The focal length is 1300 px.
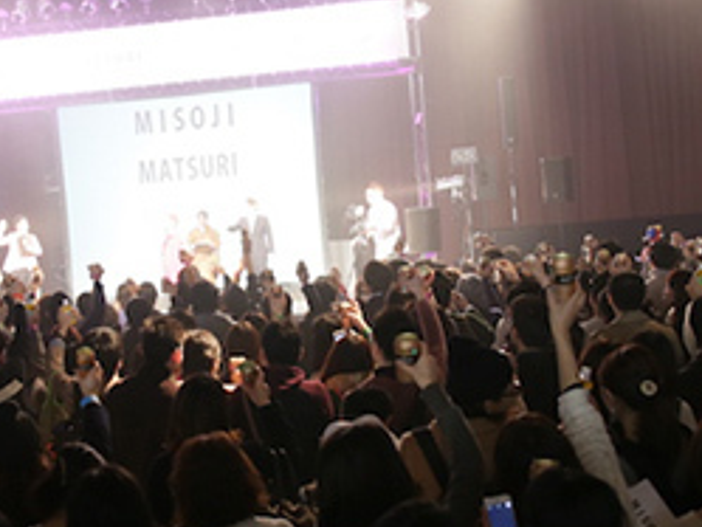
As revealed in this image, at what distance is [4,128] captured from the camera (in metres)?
20.4

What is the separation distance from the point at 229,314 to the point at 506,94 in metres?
8.90

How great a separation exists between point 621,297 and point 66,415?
104 inches

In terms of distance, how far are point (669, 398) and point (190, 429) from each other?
61.1 inches

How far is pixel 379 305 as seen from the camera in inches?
301

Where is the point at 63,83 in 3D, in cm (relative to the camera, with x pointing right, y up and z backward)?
(-367, 229, -1647)

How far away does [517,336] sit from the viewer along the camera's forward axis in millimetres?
6001

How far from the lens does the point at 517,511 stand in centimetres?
342

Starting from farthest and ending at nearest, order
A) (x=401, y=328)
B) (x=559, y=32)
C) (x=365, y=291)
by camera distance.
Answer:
(x=559, y=32)
(x=365, y=291)
(x=401, y=328)

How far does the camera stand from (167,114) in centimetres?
1766

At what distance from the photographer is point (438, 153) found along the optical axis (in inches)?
803

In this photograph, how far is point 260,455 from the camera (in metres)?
4.79

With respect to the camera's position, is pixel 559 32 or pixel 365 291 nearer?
pixel 365 291

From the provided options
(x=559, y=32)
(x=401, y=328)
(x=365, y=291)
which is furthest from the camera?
(x=559, y=32)

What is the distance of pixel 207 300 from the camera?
938cm

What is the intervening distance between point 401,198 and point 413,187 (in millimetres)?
247

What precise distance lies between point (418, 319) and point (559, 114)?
51.6 feet

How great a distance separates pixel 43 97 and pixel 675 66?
958 cm

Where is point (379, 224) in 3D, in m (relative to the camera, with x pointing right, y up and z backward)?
(0.36, 0.52, -17.47)

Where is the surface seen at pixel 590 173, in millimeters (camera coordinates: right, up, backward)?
(3679, 1374, -20356)

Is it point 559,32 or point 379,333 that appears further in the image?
point 559,32

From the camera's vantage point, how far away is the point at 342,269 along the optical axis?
58.7 ft

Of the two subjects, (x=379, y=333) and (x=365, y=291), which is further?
(x=365, y=291)
